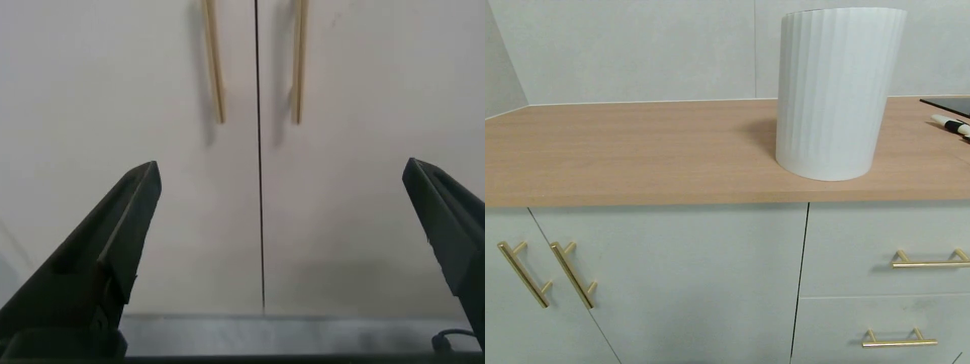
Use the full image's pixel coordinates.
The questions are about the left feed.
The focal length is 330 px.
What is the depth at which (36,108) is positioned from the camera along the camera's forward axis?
345mm

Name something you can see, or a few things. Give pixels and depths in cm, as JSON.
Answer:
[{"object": "white cabinet doors", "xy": [180, 192], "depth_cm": 42.1}]

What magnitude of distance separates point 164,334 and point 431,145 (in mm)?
614

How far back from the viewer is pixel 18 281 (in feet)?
1.813

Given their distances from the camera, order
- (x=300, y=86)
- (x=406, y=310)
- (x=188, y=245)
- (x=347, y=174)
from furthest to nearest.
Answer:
(x=406, y=310) → (x=188, y=245) → (x=347, y=174) → (x=300, y=86)

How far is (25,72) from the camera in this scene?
12.59 inches

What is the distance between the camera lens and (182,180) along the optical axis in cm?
40.7

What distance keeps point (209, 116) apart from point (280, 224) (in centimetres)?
19.0

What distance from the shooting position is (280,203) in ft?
1.415

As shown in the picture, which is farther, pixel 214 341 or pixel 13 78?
pixel 214 341

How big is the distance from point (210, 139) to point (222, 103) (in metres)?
0.060

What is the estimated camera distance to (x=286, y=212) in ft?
1.452

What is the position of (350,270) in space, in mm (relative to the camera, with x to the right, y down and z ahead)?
(178, 145, 527)

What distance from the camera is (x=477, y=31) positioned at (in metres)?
0.281

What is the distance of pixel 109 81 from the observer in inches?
12.78

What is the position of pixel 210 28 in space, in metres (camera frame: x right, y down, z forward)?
(-0.026, -0.125, 0.270)

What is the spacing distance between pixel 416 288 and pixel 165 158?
1.582 feet

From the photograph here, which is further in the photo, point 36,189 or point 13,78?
point 36,189
